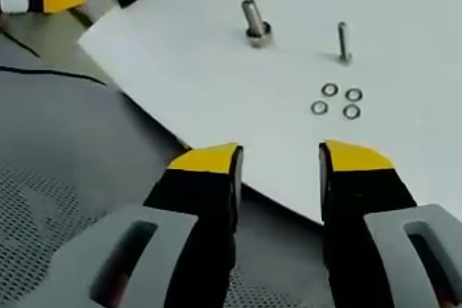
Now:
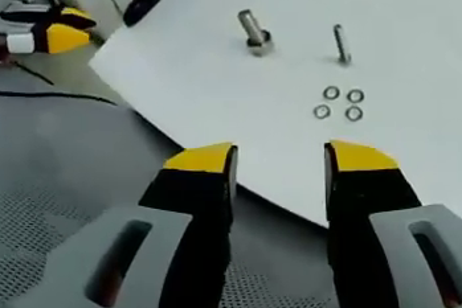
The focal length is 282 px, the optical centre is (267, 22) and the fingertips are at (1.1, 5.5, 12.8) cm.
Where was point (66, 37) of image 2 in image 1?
out of view
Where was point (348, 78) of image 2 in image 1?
[347, 76]
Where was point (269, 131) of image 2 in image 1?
[266, 126]
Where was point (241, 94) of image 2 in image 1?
[238, 85]
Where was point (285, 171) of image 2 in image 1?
[282, 166]
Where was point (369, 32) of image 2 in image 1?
[370, 33]
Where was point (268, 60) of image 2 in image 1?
[266, 52]
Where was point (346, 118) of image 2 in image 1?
[343, 116]
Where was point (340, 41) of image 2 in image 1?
[343, 39]
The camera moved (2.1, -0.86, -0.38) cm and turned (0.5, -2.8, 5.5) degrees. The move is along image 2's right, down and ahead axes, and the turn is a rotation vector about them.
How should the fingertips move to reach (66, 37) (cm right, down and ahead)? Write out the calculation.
In image 1: out of view, so can't triangulate
Depth by eye: about 24.6 cm
Right of the camera: about -21.7 cm
Down from the camera: about 1.6 cm
Offset = (right, down, depth) - fingertips = (-21.7, 1.6, 24.6) - (1.1, 5.5, 12.8) = (-22.8, -3.9, 11.8) cm
If I closed now, would that point be between the fingertips? no
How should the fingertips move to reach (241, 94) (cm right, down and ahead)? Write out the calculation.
In image 1: (238, 85)
Lens distortion: small
Without the rotation = (238, 85) rotated by (-0.5, 2.8, -5.5) degrees = (258, 89)
Parallax in x = 258 - 241 = 17 px
Pixels from centre = 258 - 267 = -9 px
Depth = (focal length * move right - pixels from centre * move ahead) / parallax = (282 * 2.1 - (-9) * (-0.38)) / 17 = (592.2 - 3.42) / 17 = 588.78 / 17 = 34.6 cm
Right of the camera: about -3.3 cm
Down from the camera: about 9.1 cm
Offset = (right, down, depth) - fingertips = (-3.3, 9.1, 34.6) - (1.1, 5.5, 12.8) = (-4.4, 3.6, 21.8) cm
If I closed now, would that point be between the fingertips? no
